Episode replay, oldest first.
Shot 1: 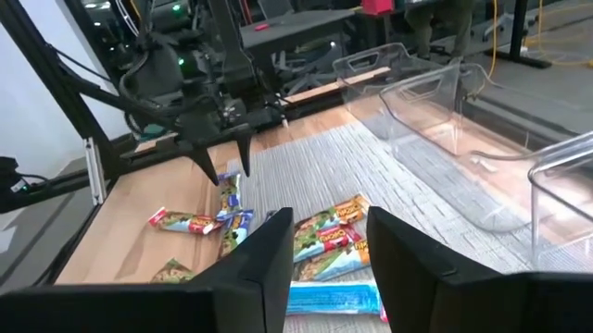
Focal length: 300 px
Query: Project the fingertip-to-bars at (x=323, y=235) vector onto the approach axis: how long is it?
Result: 21.4cm.
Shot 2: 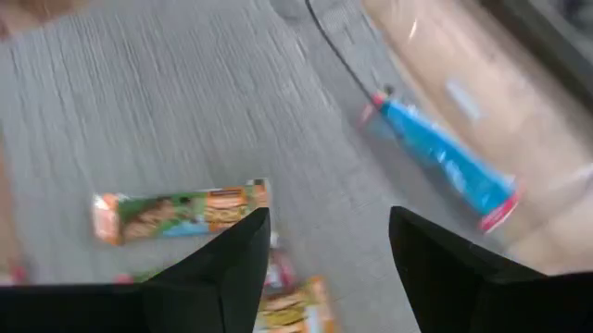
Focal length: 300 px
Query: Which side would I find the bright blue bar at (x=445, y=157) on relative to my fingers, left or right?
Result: Right.
